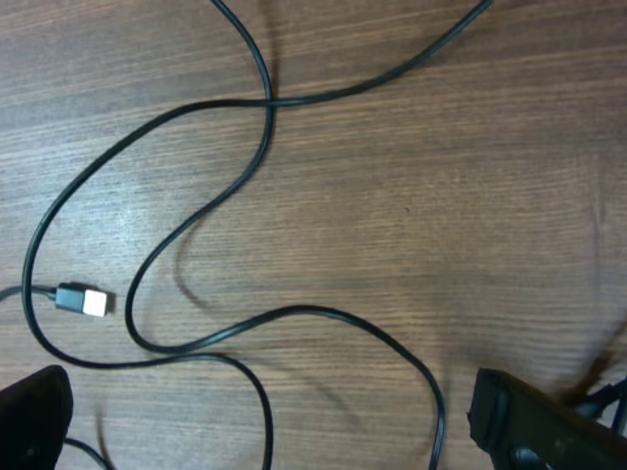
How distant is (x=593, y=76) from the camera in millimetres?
189

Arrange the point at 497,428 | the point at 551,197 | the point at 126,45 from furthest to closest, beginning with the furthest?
1. the point at 126,45
2. the point at 551,197
3. the point at 497,428

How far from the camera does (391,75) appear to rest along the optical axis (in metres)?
0.198

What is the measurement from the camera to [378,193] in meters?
0.203

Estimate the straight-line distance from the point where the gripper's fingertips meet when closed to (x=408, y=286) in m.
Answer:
0.121

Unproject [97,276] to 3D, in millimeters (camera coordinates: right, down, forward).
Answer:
(-120, 23, 226)

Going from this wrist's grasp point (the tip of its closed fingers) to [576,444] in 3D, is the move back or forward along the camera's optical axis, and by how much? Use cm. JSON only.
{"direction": "back", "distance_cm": 2.5}

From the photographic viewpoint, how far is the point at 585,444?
2.65 inches

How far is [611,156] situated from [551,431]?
0.519 ft

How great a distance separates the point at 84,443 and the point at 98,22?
23.6 cm

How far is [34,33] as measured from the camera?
0.225 m

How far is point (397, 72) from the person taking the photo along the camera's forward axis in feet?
0.649

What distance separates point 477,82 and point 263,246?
124 mm

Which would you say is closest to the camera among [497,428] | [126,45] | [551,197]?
[497,428]

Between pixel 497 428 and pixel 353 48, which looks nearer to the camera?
pixel 497 428

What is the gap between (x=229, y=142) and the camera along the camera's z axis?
21.2 cm

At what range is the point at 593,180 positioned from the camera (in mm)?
191

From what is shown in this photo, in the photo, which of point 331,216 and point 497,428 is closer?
point 497,428

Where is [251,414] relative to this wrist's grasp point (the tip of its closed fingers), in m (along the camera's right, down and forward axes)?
(-0.024, 0.058, 0.122)

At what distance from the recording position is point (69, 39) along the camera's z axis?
0.222 metres

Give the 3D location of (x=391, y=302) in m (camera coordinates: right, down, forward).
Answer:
(0.036, 0.032, 0.205)

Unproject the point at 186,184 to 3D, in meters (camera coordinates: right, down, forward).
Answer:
(-0.067, -0.026, 0.216)

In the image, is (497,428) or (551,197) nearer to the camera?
(497,428)

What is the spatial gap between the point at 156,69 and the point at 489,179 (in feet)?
0.570

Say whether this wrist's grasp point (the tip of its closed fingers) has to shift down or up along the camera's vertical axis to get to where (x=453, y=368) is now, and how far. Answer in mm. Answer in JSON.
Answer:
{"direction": "down", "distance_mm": 28}

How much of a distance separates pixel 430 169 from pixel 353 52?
2.59 inches

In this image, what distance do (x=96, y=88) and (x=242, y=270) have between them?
129 millimetres
